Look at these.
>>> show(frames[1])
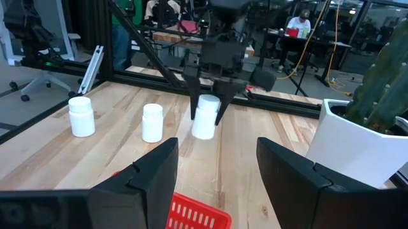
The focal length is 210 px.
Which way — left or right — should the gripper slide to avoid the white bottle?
right
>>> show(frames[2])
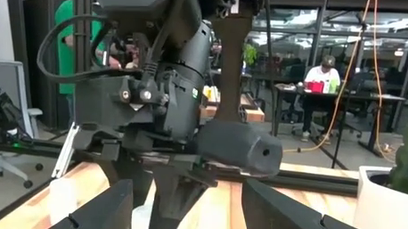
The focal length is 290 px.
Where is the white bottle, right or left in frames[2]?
left
